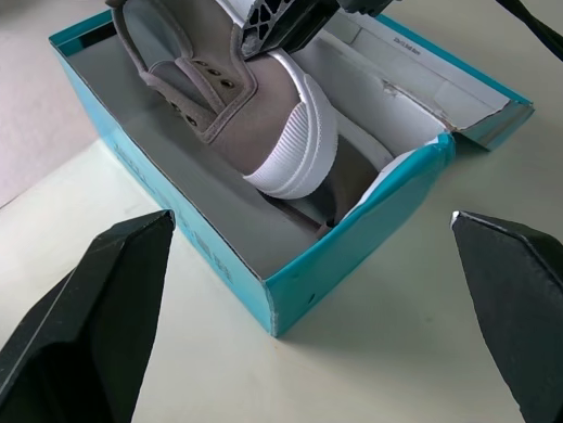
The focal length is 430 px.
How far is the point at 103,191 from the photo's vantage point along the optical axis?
1.009 feet

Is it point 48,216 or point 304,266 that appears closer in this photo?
point 304,266

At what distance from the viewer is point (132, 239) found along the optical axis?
3.07 inches

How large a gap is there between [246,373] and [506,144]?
0.846 ft

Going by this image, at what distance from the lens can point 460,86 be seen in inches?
11.91

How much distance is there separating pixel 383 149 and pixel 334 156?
43mm

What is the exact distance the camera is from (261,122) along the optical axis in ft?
0.815

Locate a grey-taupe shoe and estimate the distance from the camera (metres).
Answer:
(246, 106), 0.251 metres

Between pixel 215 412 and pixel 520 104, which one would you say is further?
pixel 520 104

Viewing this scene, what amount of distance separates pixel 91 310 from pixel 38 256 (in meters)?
0.257

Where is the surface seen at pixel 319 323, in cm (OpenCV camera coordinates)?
(2.2, 6.6, 25.0)

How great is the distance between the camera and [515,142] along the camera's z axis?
0.331m

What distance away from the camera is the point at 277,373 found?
23.4 cm

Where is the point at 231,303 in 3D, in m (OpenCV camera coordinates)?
(-0.030, 0.055, 0.258)

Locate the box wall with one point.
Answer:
[354, 247]

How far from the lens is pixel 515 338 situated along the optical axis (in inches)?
3.05

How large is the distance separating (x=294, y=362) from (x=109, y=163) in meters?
0.200

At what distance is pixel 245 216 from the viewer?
0.928 ft
